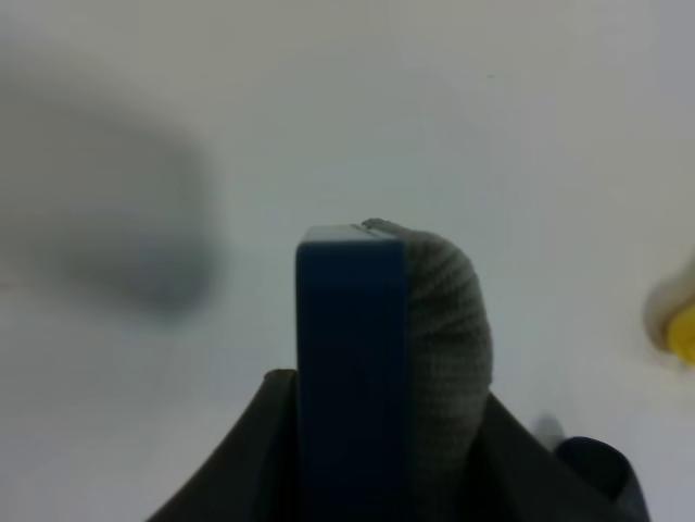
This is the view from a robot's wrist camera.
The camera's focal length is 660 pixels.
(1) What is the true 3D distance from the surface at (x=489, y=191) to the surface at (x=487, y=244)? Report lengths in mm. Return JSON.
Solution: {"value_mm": 24}
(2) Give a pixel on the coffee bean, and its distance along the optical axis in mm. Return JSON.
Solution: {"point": null, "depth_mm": null}
